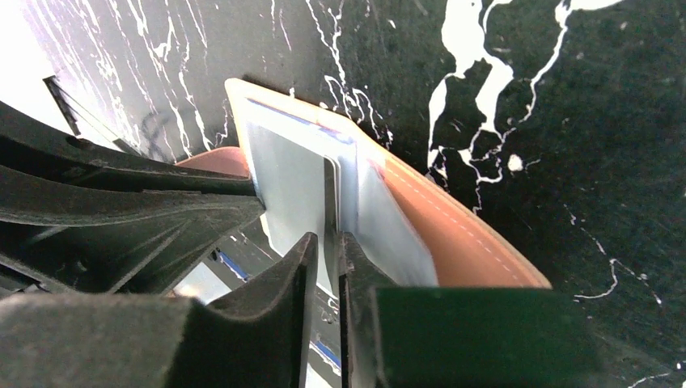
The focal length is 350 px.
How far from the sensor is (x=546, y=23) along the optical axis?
0.241 ft

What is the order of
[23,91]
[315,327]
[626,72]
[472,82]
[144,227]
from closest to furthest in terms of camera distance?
[626,72]
[472,82]
[144,227]
[315,327]
[23,91]

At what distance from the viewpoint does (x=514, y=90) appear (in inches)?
3.33

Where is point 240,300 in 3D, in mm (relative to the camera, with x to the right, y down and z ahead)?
(-22, 22, 75)

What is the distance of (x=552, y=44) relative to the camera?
0.245ft

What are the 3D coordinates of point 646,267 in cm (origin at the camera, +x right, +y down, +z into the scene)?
(7.3, 1.7, 8.3)

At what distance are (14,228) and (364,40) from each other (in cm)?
13.1

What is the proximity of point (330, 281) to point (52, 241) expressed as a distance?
0.115 metres

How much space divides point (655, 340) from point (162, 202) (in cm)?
17.0

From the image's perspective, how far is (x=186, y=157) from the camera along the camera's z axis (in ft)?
0.894

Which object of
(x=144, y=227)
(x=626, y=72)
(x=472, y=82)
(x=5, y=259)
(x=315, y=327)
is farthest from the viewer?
(x=315, y=327)

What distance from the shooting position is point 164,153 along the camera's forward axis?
0.308 metres

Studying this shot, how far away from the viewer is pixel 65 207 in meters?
0.118

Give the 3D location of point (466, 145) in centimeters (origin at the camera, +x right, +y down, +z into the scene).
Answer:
(3.5, -1.5, 10.1)

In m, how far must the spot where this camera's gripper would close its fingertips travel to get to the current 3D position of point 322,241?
0.010

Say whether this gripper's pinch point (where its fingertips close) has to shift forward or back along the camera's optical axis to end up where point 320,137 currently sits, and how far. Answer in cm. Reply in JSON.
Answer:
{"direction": "back", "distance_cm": 2.0}

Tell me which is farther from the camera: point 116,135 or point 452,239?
point 116,135

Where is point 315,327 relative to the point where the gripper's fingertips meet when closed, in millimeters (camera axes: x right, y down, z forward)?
(-14, 81, 117)

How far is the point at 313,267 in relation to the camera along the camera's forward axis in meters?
0.128

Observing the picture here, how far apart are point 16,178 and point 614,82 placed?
6.58 inches

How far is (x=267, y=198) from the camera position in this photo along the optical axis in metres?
0.179

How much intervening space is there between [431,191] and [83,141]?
0.144 meters

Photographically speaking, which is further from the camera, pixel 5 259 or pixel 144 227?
pixel 144 227

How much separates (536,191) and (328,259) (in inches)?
3.79

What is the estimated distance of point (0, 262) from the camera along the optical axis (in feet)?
0.363

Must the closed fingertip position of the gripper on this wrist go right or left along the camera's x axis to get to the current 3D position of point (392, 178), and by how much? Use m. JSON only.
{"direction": "right", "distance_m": 0.024}
